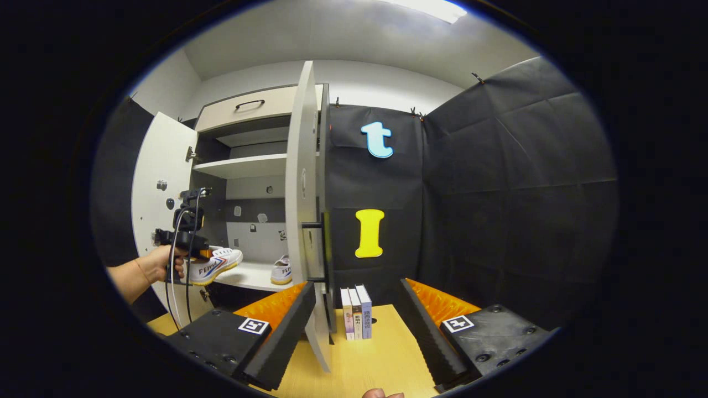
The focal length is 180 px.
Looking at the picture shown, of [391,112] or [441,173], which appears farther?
[391,112]

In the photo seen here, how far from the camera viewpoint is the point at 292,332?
7.4 centimetres

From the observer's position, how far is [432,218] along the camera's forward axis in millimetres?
1039

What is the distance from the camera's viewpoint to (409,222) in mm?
1114

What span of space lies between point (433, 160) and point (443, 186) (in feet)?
0.70

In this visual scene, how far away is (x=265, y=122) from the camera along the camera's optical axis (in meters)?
0.50

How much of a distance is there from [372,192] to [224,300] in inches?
41.89

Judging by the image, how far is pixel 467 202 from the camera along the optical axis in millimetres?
754

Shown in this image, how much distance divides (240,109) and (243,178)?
39.4cm

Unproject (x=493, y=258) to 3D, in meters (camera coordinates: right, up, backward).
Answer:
(0.590, -0.269, -0.559)

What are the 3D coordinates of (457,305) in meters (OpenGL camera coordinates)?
(0.065, -0.074, -0.081)

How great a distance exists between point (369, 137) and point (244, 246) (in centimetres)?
100.9

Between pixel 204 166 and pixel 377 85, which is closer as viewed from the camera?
pixel 204 166

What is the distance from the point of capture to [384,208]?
1089mm

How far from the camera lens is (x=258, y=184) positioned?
0.74m

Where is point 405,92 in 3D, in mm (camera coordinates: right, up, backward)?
(429, 1092, -1212)

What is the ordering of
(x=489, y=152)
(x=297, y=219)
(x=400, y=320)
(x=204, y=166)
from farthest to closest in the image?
(x=400, y=320)
(x=489, y=152)
(x=204, y=166)
(x=297, y=219)

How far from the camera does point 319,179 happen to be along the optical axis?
0.48m

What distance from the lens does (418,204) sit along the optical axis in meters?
1.12

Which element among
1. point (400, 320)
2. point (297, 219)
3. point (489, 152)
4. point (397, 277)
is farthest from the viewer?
point (397, 277)

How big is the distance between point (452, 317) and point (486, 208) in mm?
766

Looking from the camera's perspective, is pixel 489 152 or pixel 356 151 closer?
pixel 489 152

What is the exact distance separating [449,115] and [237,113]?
1.06 metres
